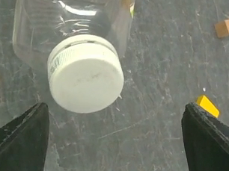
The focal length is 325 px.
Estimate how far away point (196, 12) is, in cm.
66.0
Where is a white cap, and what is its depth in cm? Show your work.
Position in the image: (86, 83)
Edge pixels: (79, 35), (90, 112)
Size in the image = sqrt((90 - 79)^2 + (112 - 35)^2) = 78 px
Physical size ≈ 4.3 cm
Distance = focal length * physical size / size in the image = 325 * 4.3 / 78 = 17.9 cm
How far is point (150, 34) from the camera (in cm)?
56.7
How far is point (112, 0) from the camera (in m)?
0.21
